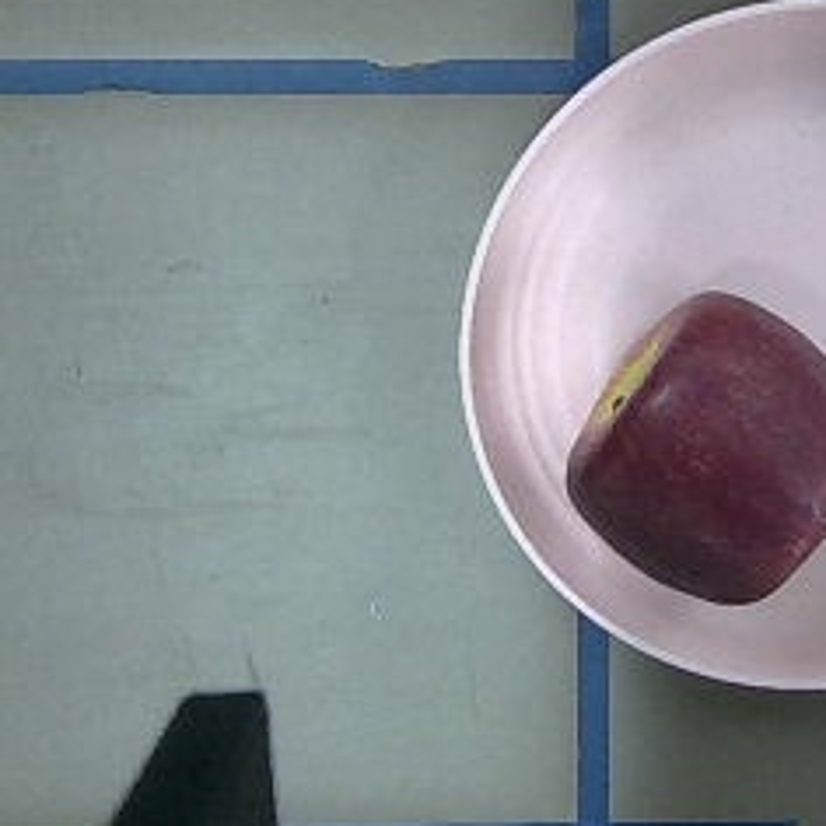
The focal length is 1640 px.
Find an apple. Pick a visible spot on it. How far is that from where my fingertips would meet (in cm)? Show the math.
Where the fingertips would meet: pixel (762, 731), depth ≈ 15.9 cm
Apple: pixel (722, 453), depth ≈ 40.7 cm
Ahead = object depth - fingertip depth = 40.7 - 15.9 = 24.8 cm
Right of the fingertips ≈ 0.8 cm
Down from the fingertips ≈ -0.9 cm
Distance = √(ahead² + right² + down²) = √(24.8² + 0.8² + (-0.9)²) = 24.8 cm
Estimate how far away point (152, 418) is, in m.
0.483
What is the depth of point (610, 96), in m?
0.445
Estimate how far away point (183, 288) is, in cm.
47.5
